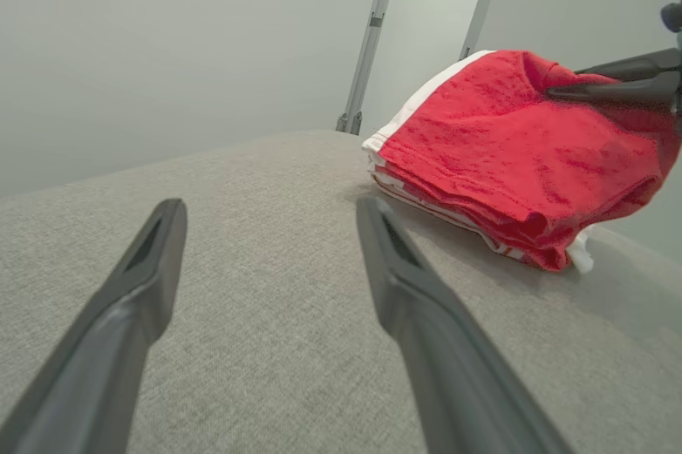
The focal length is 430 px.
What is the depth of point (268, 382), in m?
0.18
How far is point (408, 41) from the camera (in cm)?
119.5
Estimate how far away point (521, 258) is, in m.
0.32
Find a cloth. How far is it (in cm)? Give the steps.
Location: (530, 166)
Edge pixels: (417, 92), (636, 210)
Size in the image = sqrt((636 - 417)^2 + (210 - 92)^2) = 249 px
Real size: about 17.7 cm
Distance from the camera = focal length * real size / size in the image = 430 * 17.7 / 249 = 30.6 cm
